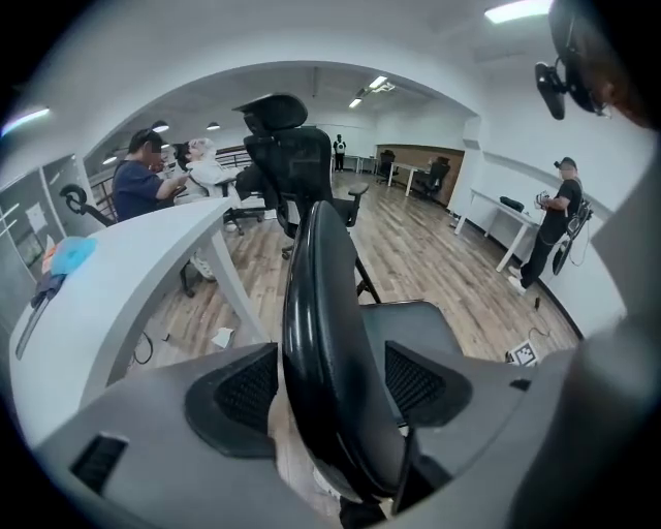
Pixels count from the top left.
Depth reading at the black office chair at (285, 155)?
A) 1.2 ft
B) 2.0 ft
B
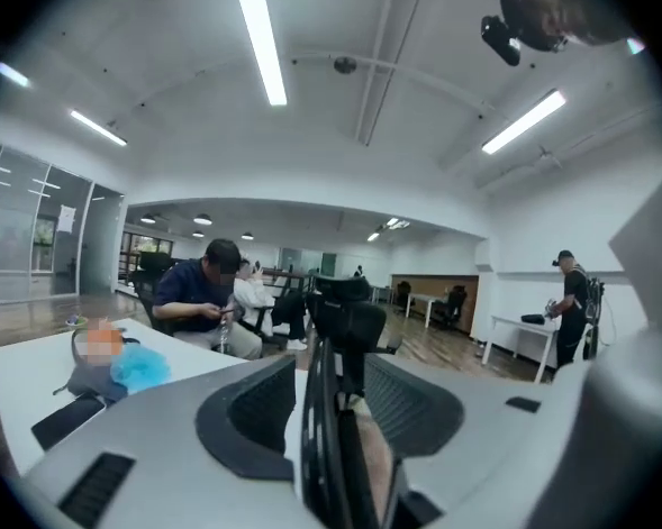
Depth reading at the chair at (348, 321)?
A) 1.9 ft
B) 4.6 ft
C) 3.0 ft
C
